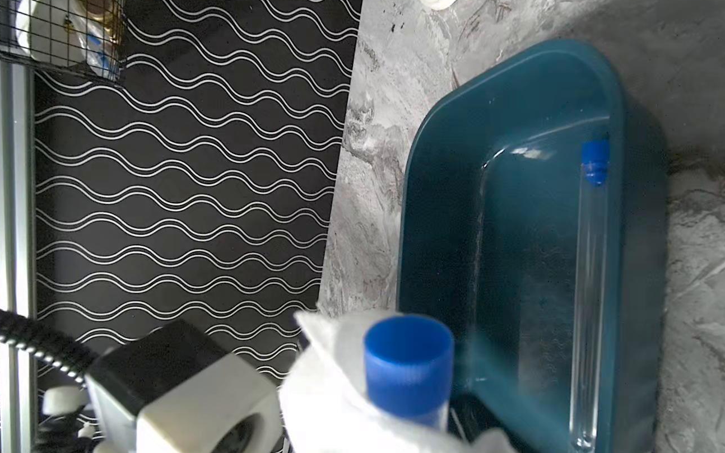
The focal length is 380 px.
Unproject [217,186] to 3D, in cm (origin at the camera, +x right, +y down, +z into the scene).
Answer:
(-22.0, -5.6, 63.6)

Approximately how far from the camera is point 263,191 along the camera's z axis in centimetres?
66.1

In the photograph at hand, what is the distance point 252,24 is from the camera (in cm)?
61.2

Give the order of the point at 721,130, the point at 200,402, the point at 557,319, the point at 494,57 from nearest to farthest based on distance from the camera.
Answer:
1. the point at 200,402
2. the point at 721,130
3. the point at 557,319
4. the point at 494,57

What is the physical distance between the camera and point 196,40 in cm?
59.2

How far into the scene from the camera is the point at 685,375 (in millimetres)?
151

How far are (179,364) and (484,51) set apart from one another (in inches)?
11.91

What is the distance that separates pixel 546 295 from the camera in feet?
0.73

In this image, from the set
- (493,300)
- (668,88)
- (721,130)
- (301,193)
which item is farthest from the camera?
(301,193)

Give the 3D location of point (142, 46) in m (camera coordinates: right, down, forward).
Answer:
(-0.288, -0.221, 0.572)

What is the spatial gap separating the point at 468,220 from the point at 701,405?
0.575ft

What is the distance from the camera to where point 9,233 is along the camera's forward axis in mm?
540

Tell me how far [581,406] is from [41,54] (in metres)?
0.54

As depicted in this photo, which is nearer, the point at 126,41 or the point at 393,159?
the point at 393,159

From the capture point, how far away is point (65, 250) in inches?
23.07

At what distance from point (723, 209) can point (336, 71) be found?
1.965 ft

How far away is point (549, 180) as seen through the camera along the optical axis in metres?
0.23

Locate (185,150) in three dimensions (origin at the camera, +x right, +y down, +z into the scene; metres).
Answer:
(-0.255, -0.101, 0.613)

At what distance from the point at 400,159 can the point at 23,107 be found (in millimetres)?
451

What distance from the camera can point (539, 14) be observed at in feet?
0.85

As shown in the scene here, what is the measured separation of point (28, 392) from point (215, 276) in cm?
26.8

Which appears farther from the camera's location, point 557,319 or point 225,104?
point 225,104

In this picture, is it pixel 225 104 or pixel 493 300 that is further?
pixel 225 104
